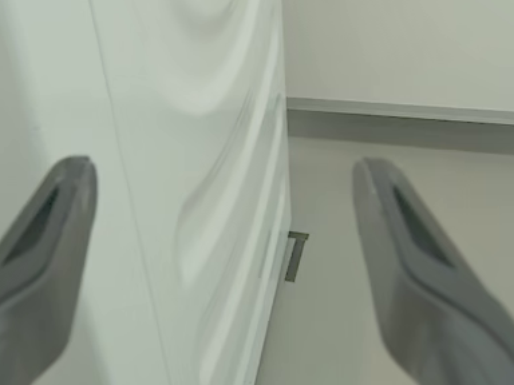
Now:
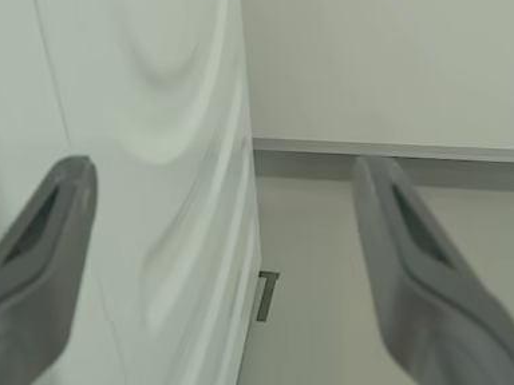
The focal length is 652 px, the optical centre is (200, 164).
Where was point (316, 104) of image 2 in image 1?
[352, 62]
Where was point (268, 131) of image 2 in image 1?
[302, 90]
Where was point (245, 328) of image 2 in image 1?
[274, 288]
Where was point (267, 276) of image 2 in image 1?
[296, 236]
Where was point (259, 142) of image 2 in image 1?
[292, 101]
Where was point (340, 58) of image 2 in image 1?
[379, 14]
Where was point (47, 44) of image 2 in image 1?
out of view
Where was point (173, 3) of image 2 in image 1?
out of view
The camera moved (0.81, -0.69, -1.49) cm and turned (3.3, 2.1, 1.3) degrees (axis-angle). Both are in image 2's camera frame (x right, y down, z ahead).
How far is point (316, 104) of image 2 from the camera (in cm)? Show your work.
Same point in image 1: (352, 62)
Lens distortion: small
Corrected for the turn = (352, 62) rotated by (-3.3, -2.1, -1.3) degrees = (324, 98)
Parallax in x = 324 − 316 = 8 px, too small to triangulate
Depth ≈ 88.5 cm
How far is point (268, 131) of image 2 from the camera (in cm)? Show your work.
Same point in image 1: (302, 90)
Lens distortion: small
Corrected for the turn = (302, 90) rotated by (-3.3, -2.1, -1.3) degrees = (276, 126)
Parallax in x = 276 − 268 = 8 px, too small to triangulate
Depth ≈ 92.5 cm
